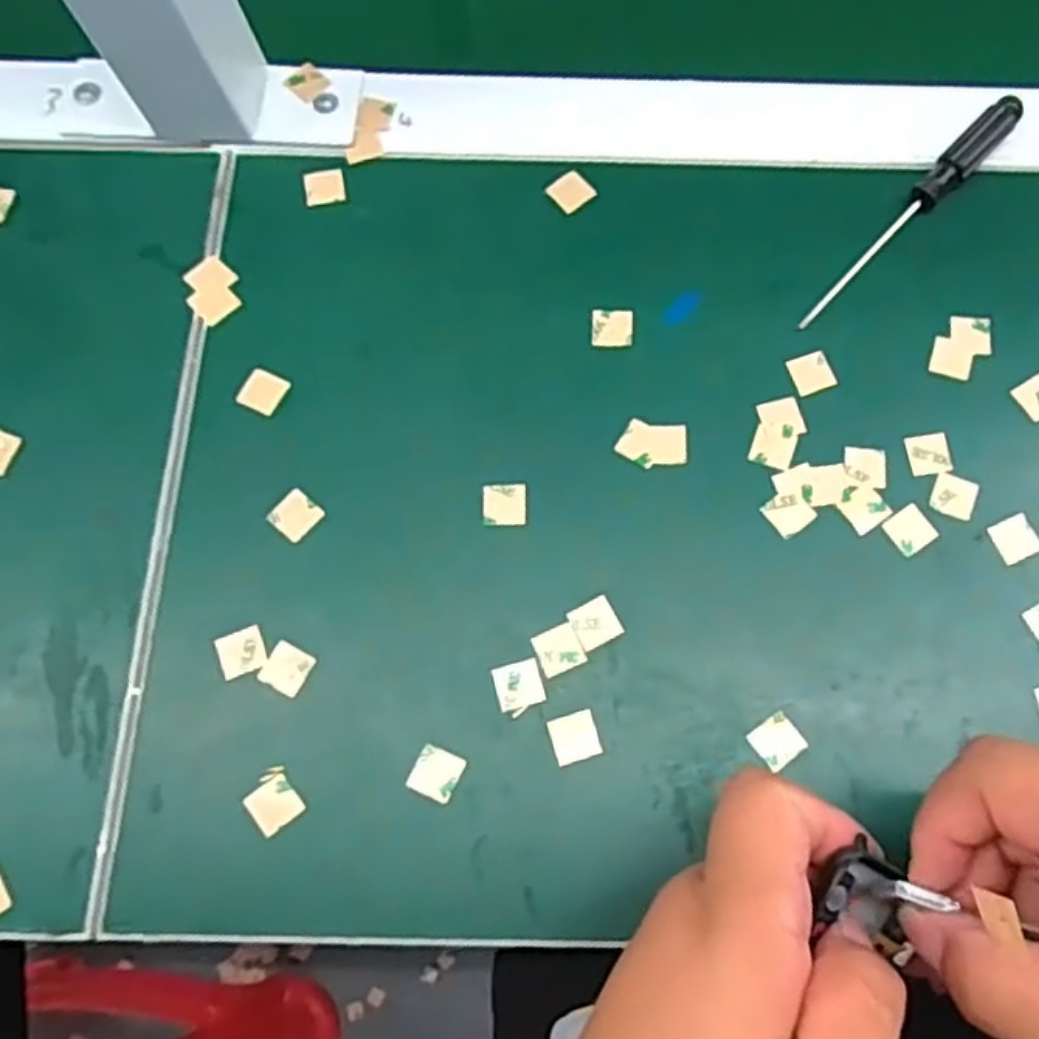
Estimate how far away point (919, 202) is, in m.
0.354
